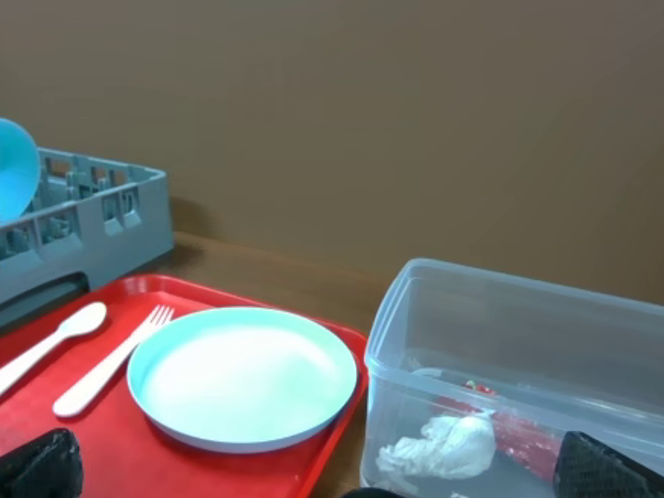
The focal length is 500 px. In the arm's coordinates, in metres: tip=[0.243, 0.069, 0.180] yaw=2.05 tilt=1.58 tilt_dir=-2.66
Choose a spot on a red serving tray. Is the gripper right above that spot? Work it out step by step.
Red serving tray: at (230, 488)
Going straight down, the gripper lands: below the image
Offset right in the image ≈ -0.039 m
Offset up in the image ≈ 0.157 m
Image right, in the arm's axes = (cos(yaw), sin(yaw)) = (cos(2.05), sin(2.05)) = (-0.461, 0.887)
Image up, in the arm's axes = (-sin(yaw), cos(yaw)) = (-0.887, -0.461)
Move = offset right × image right + offset up × image up = -0.039 × (-0.461, 0.887) + 0.157 × (-0.887, -0.461) = (-0.121, -0.107) m
New position = tip + move = (0.243, 0.069) + (-0.121, -0.107) = (0.122, -0.038) m
Distance to move = √((-0.121)² + (-0.107)²) = 0.162 m
Lined up (within 0.02 m)? 0.162 ≥ 0.02, so no
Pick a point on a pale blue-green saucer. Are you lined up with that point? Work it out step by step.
Pale blue-green saucer: at (242, 376)
Going straight down, the gripper lands: below the image
Offset right in the image ≈ -0.047 m
Offset up in the image ≈ 0.269 m
Image right, in the arm's axes = (cos(yaw), sin(yaw)) = (cos(2.05), sin(2.05)) = (-0.461, 0.887)
Image up, in the arm's axes = (-sin(yaw), cos(yaw)) = (-0.887, -0.461)
Move = offset right × image right + offset up × image up = -0.047 × (-0.461, 0.887) + 0.269 × (-0.887, -0.461) = (-0.217, -0.166) m
New position = tip + move = (0.243, 0.069) + (-0.217, -0.166) = (0.026, -0.097) m
Distance to move = √((-0.217)² + (-0.166)²) = 0.273 m
Lined up (within 0.02 m)? 0.273 ≥ 0.02, so no
